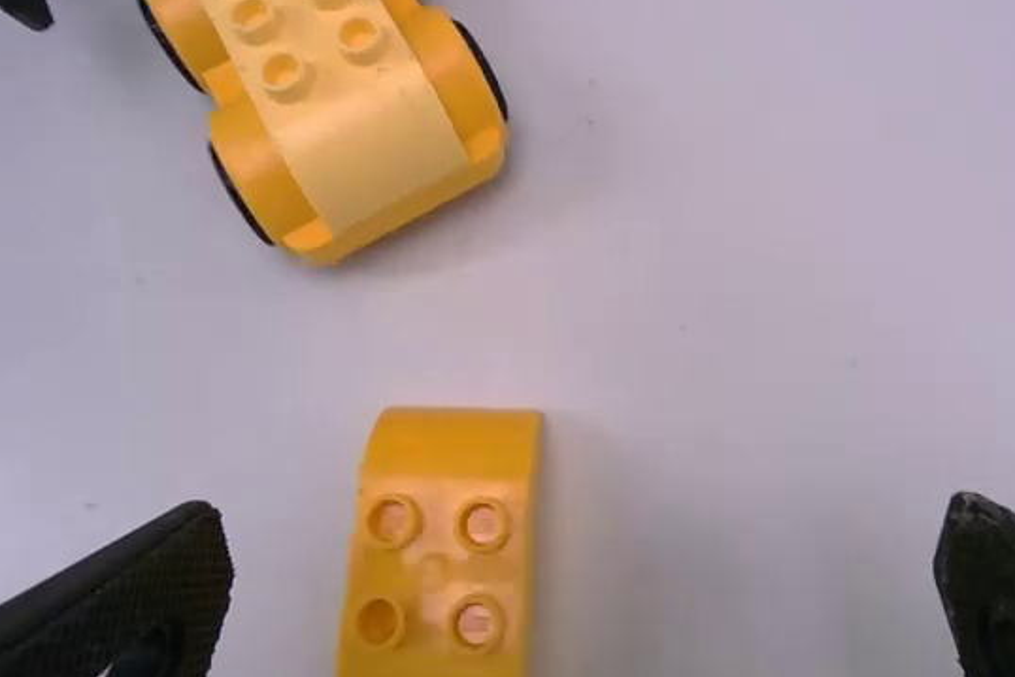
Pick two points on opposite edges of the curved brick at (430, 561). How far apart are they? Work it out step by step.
Real size ~ 3.2 cm
Edge pixels: (349, 557), (533, 567)
Size in pixels = sqrt((533 - 349)**2 + (567 - 557)**2) = 184 px
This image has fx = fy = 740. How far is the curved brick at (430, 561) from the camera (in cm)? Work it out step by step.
Distance from the camera = focal length * real size / size in pixels = 740 * 3.2 / 184 = 12.9 cm
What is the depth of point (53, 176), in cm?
18.4
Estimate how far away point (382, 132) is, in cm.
14.3
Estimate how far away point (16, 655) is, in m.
0.061
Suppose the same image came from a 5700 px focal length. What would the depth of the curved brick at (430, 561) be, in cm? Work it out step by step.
Distance from the camera = focal length * real size / size in pixels = 5700 * 3.2 / 184 = 99.1 cm
